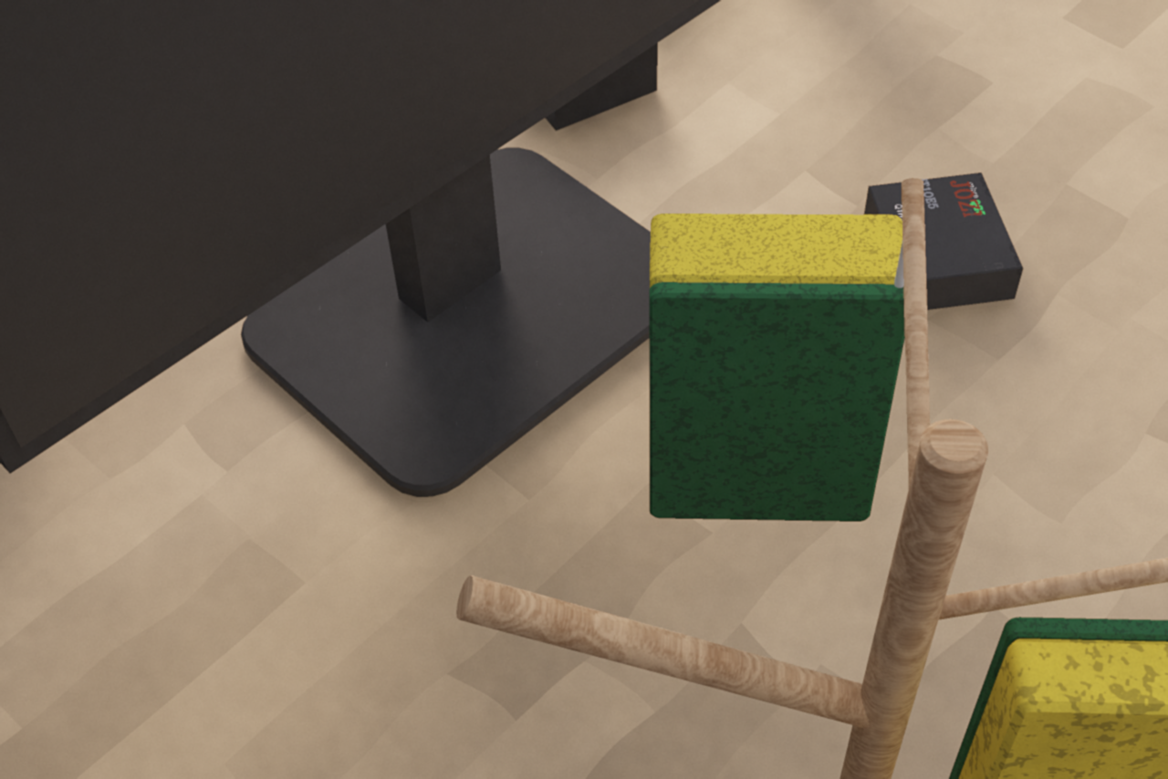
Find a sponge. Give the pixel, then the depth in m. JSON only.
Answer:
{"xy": [771, 363], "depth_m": 0.467}

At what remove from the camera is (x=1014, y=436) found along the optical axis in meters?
0.818

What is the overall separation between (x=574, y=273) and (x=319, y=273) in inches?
5.71

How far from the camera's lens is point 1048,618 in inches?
16.12

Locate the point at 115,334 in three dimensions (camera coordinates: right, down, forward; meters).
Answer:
(-0.204, -0.024, 0.680)

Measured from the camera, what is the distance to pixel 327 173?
72.0cm

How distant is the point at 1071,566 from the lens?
0.768 meters

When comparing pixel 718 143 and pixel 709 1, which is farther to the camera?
pixel 718 143

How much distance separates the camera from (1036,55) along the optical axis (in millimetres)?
1007

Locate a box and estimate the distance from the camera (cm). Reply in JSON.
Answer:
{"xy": [958, 240], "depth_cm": 87.0}

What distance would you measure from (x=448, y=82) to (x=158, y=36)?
173 millimetres

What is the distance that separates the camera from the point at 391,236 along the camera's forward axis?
834 mm

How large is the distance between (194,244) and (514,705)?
0.840 ft

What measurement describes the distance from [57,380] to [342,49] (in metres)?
0.189

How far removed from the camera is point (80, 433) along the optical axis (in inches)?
32.87

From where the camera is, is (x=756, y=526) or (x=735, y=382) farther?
(x=756, y=526)

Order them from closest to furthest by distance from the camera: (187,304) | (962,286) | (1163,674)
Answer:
(1163,674) → (187,304) → (962,286)

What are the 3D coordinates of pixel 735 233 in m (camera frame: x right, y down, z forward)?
(0.044, -0.046, 0.459)

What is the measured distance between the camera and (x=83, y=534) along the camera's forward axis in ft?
2.607
